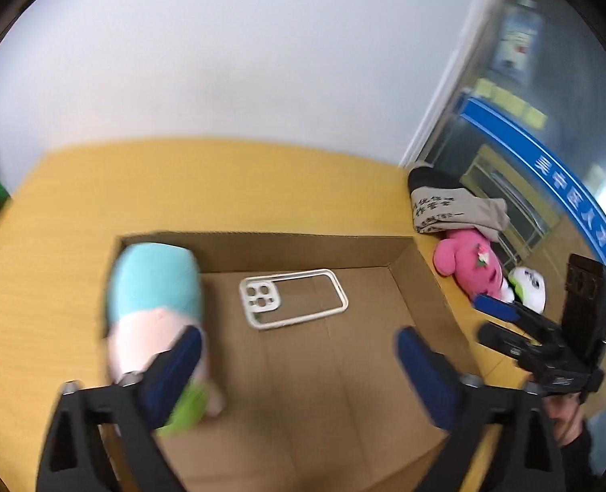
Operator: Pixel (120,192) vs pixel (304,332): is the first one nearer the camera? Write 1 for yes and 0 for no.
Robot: 0
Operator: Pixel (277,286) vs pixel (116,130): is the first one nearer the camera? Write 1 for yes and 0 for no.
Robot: 1
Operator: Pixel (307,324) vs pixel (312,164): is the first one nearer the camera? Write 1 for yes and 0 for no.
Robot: 1
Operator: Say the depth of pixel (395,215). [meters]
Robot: 0.637
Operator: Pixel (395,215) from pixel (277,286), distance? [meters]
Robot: 0.433
